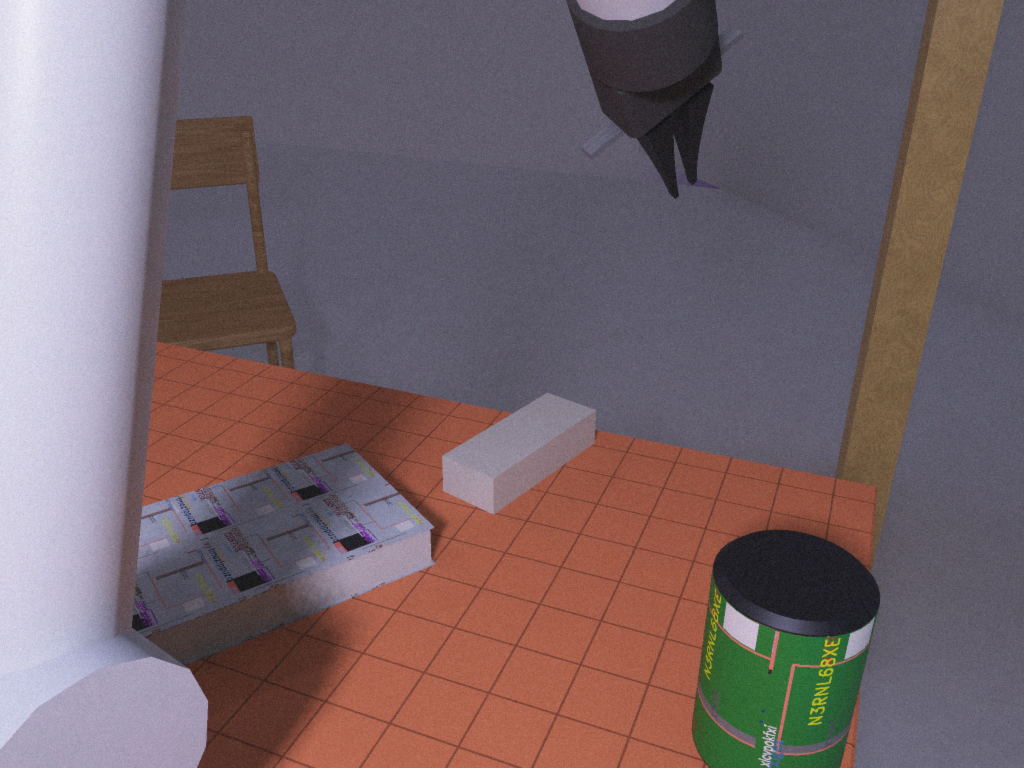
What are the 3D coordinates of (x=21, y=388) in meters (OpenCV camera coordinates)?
(-0.141, 0.001, 0.261)

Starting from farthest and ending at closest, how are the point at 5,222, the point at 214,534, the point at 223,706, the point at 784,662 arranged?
the point at 214,534 > the point at 223,706 > the point at 784,662 > the point at 5,222

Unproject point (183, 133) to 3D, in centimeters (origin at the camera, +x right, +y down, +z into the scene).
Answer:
(-77.6, -59.1, 214.2)

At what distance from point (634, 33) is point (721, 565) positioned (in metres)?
0.260

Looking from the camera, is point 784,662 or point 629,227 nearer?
point 784,662

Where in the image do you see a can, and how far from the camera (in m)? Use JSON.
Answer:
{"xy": [782, 652], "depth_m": 0.391}

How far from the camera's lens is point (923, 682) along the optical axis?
1.704 meters

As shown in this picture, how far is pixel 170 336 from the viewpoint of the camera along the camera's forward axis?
197.4 centimetres

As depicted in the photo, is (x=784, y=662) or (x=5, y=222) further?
(x=784, y=662)

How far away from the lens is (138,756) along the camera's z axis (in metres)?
0.308

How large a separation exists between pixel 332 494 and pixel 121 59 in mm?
397

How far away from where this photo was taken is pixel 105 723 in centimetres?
29.2

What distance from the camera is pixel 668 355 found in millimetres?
3004

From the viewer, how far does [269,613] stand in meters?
0.532

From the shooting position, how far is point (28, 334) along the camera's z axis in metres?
0.258

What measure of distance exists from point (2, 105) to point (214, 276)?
7.133ft

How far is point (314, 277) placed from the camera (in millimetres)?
3645

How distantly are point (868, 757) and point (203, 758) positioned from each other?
4.620 ft
